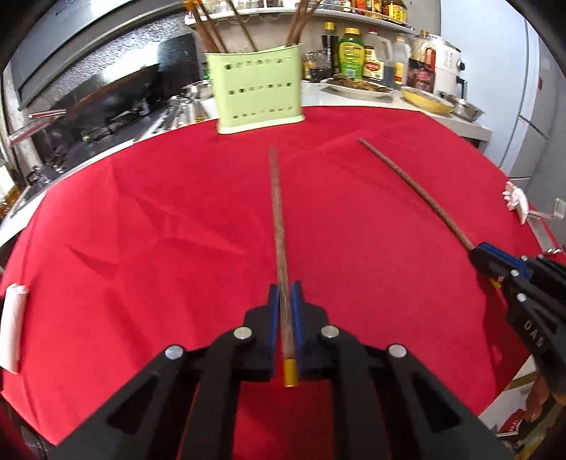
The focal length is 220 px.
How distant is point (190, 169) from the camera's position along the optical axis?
24.0cm

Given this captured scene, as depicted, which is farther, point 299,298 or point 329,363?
point 299,298

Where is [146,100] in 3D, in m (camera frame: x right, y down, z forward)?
(-0.408, -0.415, 0.460)

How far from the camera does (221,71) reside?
0.228 m

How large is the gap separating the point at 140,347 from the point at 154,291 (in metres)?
0.044

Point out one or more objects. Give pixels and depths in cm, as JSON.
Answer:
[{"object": "red cloth", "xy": [142, 230], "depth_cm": 17.8}, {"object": "green utensil holder", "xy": [258, 92], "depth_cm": 26.9}]

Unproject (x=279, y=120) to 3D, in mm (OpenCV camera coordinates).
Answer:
(-5, -189, 312)

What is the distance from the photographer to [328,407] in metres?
0.088

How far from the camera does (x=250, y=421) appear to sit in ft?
0.275

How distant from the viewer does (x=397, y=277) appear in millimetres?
135

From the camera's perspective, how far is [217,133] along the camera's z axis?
0.310 meters

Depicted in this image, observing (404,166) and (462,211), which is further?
(404,166)

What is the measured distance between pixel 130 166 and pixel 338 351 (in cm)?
36.6

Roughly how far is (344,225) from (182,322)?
0.139 metres

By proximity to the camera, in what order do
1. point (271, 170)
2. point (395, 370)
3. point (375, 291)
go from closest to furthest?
point (395, 370) → point (375, 291) → point (271, 170)

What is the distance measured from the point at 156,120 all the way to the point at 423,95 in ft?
2.531

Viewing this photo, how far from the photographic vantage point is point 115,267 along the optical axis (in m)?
0.150

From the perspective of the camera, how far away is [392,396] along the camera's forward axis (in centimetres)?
5.0
